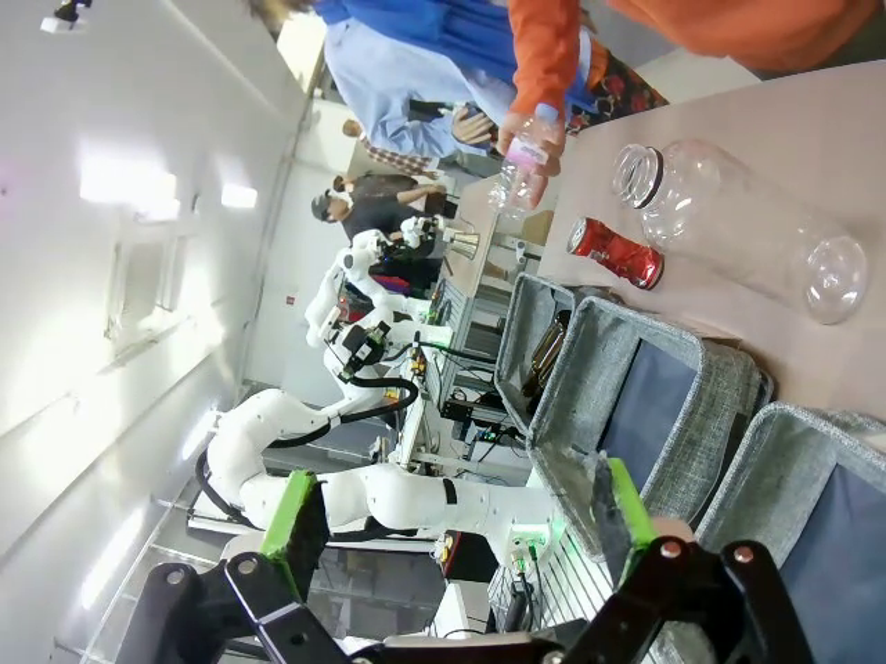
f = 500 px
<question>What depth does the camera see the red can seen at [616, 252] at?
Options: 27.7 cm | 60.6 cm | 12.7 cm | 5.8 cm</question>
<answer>60.6 cm</answer>
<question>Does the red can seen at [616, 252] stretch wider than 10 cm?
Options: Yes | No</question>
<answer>No</answer>
